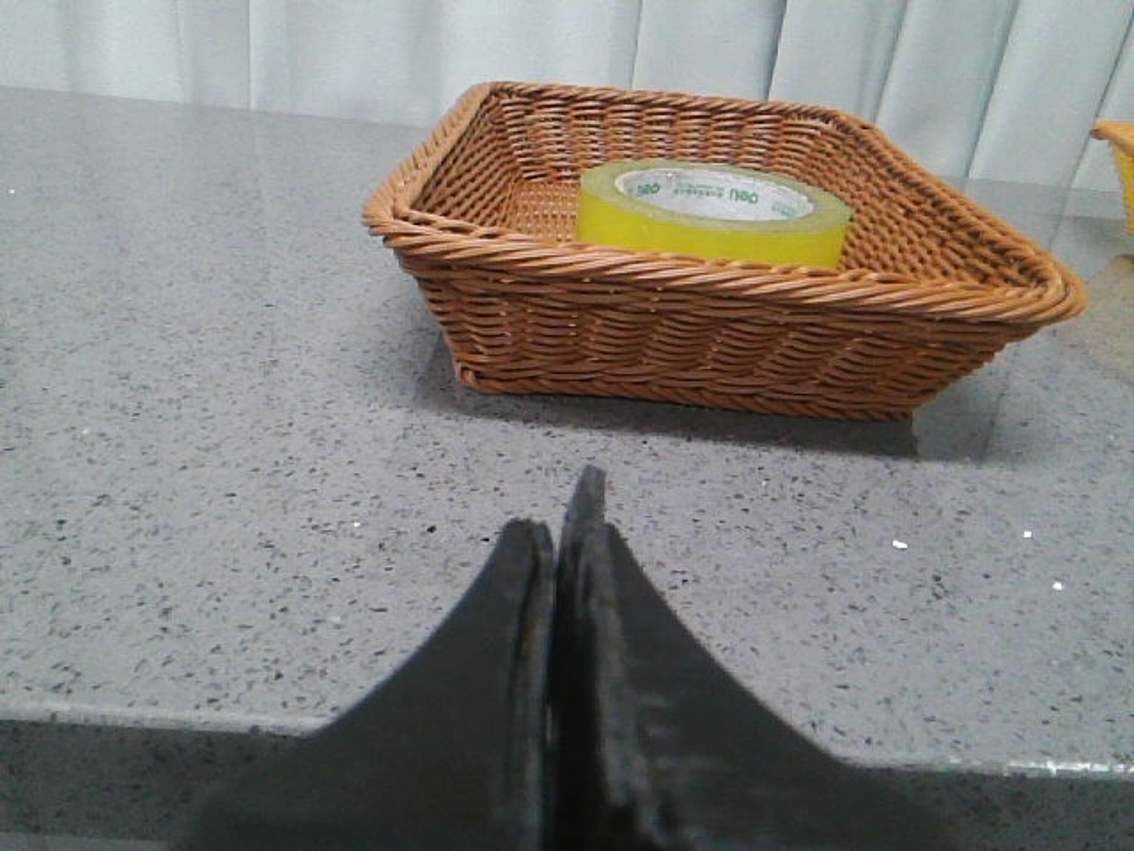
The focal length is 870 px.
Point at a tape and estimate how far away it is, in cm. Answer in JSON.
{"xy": [722, 194], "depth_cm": 39.8}
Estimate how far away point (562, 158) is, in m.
0.565
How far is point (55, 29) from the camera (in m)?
0.703
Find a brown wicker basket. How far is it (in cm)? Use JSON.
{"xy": [541, 311], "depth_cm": 28.3}
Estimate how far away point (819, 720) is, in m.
0.196
